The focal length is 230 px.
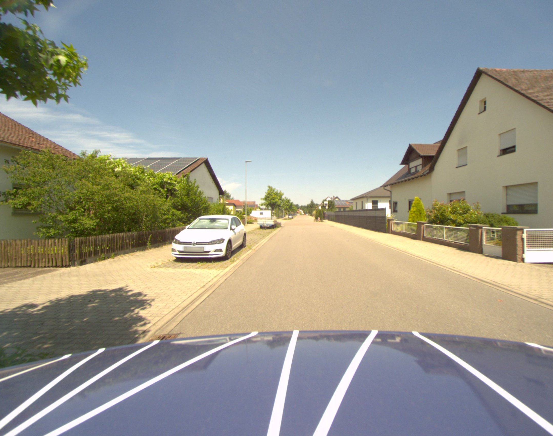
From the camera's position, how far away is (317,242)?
38.5 feet

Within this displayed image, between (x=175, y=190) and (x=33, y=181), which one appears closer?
(x=33, y=181)

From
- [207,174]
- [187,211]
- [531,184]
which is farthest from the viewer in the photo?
[207,174]

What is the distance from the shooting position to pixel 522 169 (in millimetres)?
9405

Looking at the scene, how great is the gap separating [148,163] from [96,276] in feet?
57.9

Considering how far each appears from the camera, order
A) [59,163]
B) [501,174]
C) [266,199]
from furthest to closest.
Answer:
[266,199], [501,174], [59,163]

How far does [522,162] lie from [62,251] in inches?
676

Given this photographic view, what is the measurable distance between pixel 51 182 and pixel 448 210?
15.9 metres

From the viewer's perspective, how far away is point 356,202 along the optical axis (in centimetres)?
4494

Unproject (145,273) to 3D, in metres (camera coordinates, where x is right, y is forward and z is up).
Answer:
(-3.52, 6.71, -1.51)

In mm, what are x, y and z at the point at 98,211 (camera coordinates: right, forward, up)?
(-5687, 8073, 213)

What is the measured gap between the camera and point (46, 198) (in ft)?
25.0

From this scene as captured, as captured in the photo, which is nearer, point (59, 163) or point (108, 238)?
point (59, 163)

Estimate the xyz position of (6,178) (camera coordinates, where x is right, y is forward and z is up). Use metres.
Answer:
(-8.28, 7.97, 1.23)

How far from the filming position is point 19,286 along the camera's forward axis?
19.5ft

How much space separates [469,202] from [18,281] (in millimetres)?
18589

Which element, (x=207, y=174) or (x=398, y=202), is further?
(x=207, y=174)

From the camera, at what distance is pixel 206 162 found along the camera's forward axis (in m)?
23.4

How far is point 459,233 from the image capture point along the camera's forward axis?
10140 mm

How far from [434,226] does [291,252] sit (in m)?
7.32

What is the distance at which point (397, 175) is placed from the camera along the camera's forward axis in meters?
21.3

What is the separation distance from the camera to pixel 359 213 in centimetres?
2309

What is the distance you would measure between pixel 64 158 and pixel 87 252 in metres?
4.71
